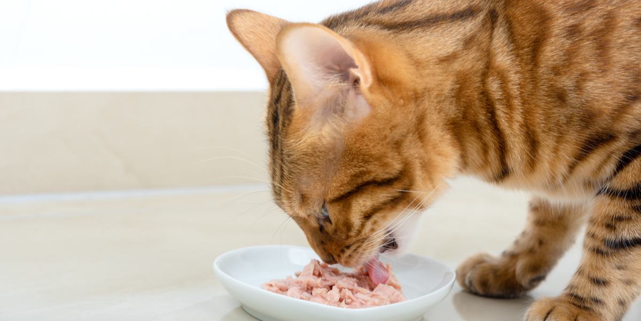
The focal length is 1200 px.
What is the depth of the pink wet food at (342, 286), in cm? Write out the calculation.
Opposite edges: (262, 285), (402, 292)
Physical size ≈ 6.2 cm
Size in pixels = √((402 − 262)² + (292 − 285)²) = 140 px
Depth = focal length × physical size ÷ size in pixels = 1200 × 6.2 ÷ 140 = 53.1 cm
